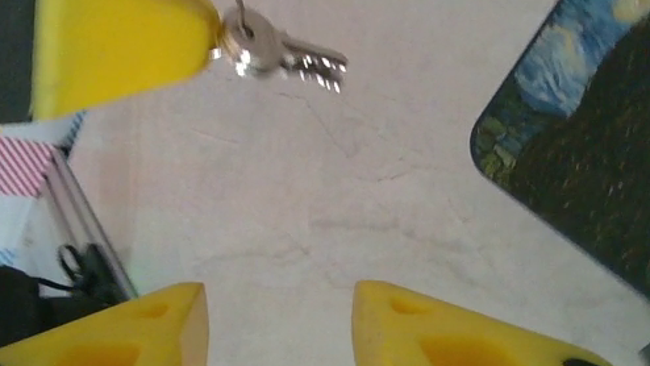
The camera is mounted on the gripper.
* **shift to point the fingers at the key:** left: 0.4 centimeters, up: 3.3 centimeters
